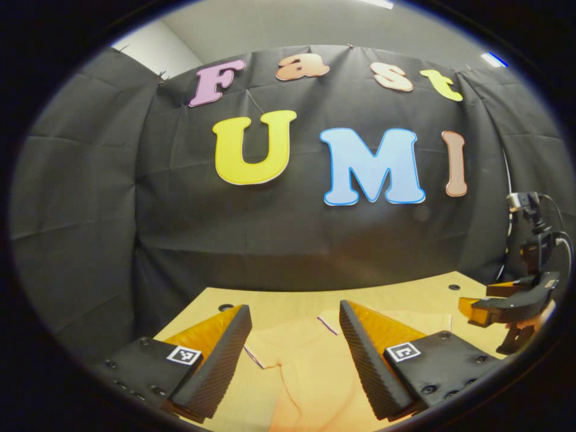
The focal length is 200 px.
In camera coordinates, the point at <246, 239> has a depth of 763 mm.
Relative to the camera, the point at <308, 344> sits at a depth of 413 mm.
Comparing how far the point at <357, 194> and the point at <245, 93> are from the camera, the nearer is the point at <357, 194>.
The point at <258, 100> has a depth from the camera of 800 mm.
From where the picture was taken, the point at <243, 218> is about 768 mm away.
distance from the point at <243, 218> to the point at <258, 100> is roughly 676 mm
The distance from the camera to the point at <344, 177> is 705 mm.
